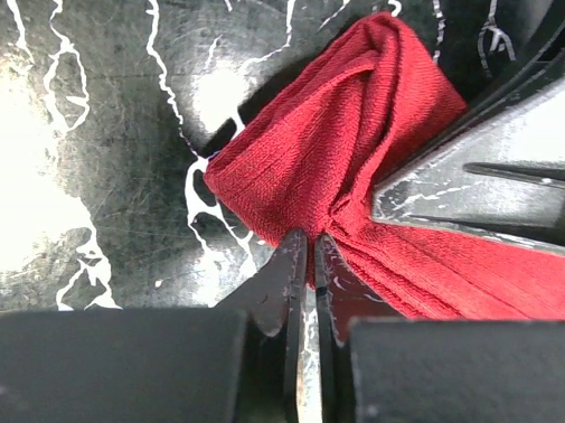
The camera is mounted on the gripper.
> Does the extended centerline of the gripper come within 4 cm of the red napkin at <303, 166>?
yes
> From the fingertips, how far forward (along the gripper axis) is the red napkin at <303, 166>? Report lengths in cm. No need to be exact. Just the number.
2
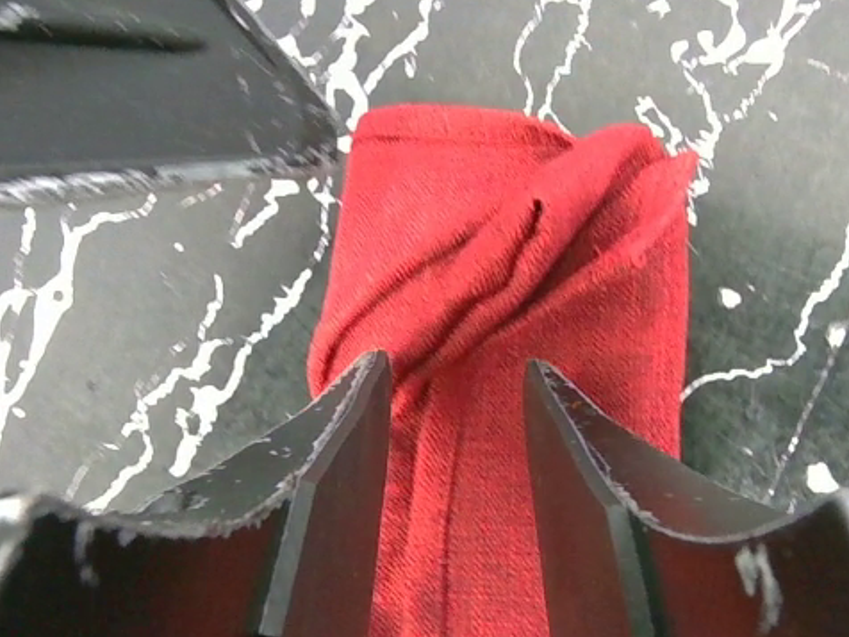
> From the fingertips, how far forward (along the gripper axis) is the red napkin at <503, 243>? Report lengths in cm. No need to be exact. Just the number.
3
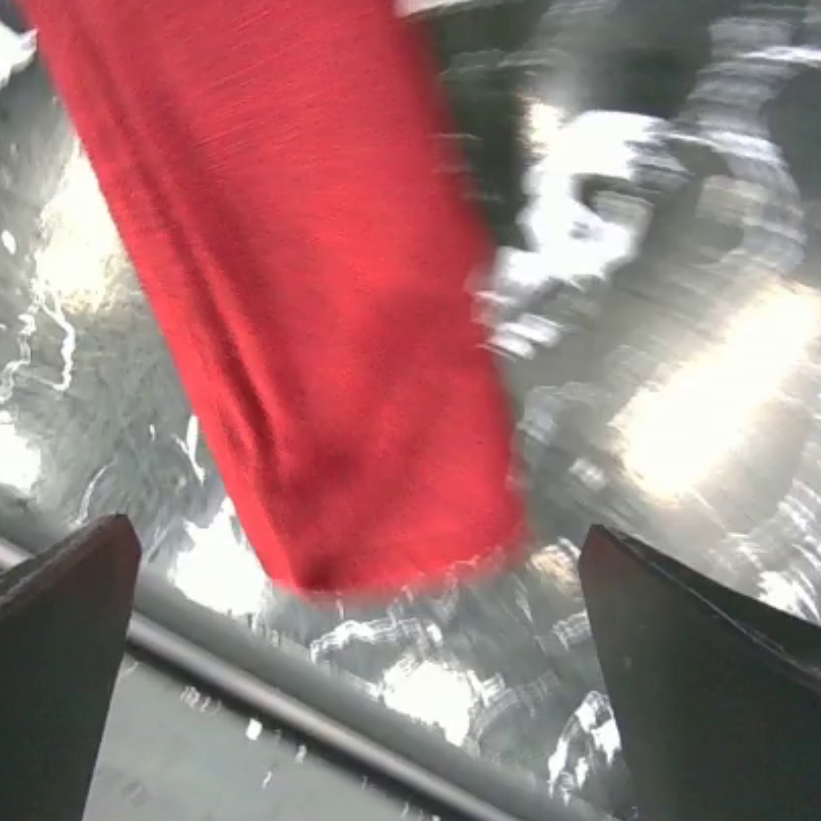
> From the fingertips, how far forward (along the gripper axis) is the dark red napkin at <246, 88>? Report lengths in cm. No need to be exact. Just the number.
11
